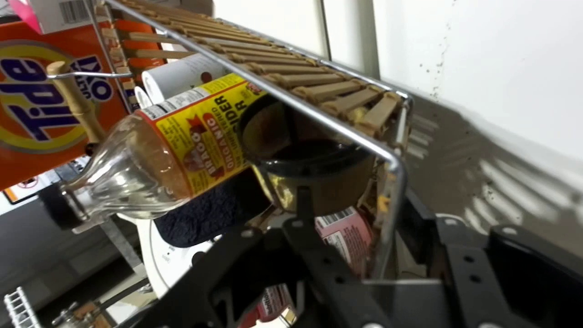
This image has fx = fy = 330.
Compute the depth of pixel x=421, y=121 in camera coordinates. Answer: 10.0 in from the camera.
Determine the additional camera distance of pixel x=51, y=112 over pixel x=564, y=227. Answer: That's about 6.5 in.
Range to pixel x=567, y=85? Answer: About 7.4 in.
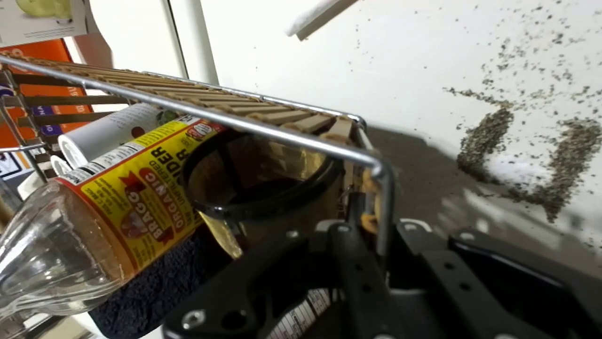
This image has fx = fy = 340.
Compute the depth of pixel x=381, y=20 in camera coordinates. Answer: 8.8 in from the camera.
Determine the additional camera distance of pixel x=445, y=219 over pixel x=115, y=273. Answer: That's about 2.1 in.
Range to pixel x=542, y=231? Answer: About 8.6 in.
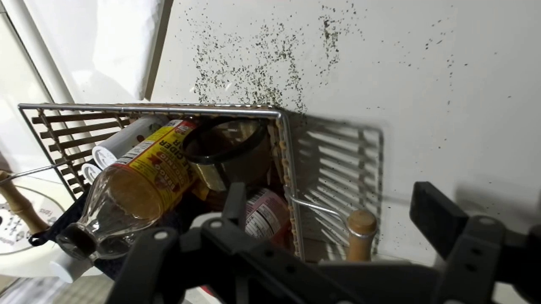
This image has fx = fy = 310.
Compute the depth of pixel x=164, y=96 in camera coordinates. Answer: 15.6 in from the camera.
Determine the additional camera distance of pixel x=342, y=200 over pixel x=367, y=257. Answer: That's about 5.6 in.
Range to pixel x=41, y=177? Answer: About 24.9 in.
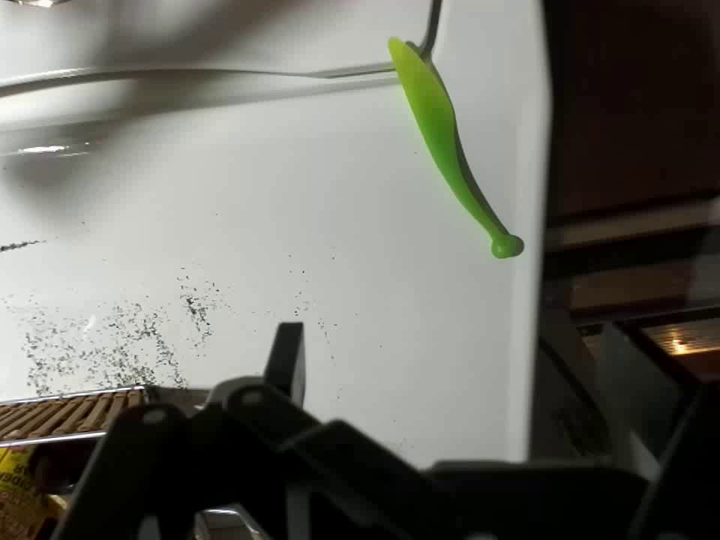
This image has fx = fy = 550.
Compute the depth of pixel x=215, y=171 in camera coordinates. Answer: 15.6 in from the camera.
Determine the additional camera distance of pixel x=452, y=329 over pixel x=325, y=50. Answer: That's about 3.9 in.
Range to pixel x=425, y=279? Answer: About 17.2 in.
